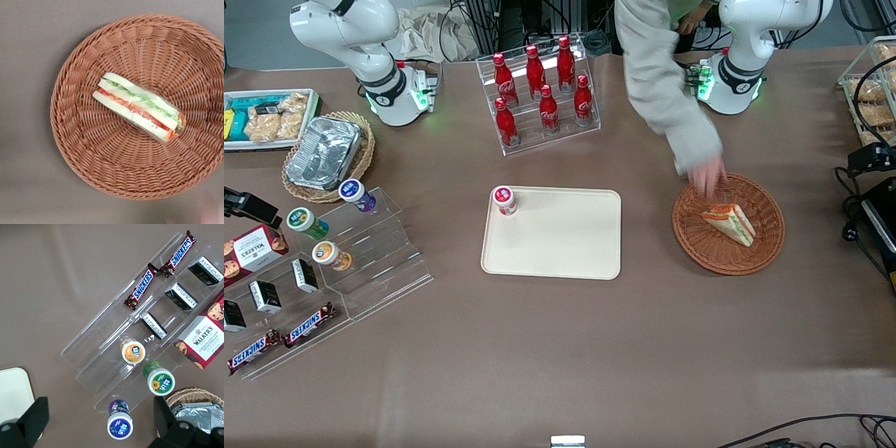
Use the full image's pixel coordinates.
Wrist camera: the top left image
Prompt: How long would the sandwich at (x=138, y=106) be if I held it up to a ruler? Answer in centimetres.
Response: 14.3

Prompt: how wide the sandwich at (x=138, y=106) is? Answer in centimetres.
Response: 5.1

